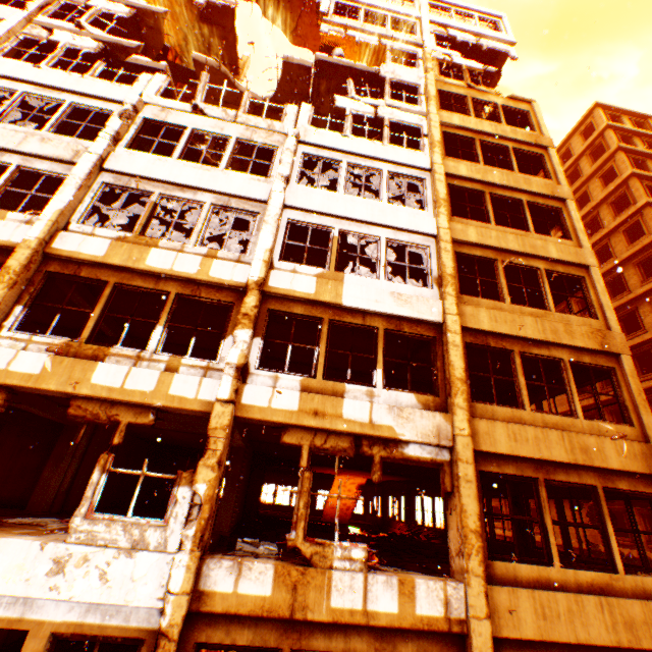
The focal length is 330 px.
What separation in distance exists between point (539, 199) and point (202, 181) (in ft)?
37.1

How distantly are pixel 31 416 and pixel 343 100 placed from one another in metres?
15.6

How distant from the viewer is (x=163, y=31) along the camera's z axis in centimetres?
1385

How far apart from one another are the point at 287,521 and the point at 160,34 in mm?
23898

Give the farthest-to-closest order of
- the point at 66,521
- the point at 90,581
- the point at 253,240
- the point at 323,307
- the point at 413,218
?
the point at 413,218 → the point at 253,240 → the point at 323,307 → the point at 66,521 → the point at 90,581

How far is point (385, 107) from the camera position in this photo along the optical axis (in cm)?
1267

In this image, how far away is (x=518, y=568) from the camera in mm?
6156

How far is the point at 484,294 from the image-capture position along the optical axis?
12516mm

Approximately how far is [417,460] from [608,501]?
2434 cm

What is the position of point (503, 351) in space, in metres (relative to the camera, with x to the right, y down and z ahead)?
(4.59, 0.67, 8.41)

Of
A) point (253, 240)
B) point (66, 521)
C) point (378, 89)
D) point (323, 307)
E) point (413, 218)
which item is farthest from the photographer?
point (378, 89)

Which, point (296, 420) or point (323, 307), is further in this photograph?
point (323, 307)

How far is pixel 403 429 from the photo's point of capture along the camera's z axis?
22.6ft

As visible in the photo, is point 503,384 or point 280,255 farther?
point 503,384

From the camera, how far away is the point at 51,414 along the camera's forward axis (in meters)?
8.57

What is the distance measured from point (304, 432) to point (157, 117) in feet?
34.9

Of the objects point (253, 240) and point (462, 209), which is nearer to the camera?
point (253, 240)

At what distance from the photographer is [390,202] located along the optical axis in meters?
12.8

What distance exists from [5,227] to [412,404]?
1019 cm

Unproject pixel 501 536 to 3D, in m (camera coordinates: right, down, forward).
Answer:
(16.64, 19.92, 30.88)

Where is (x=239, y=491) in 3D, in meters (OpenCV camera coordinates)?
(-2.88, 5.54, 10.91)

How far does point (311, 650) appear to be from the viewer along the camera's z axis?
17.1 feet

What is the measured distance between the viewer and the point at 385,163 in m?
11.1
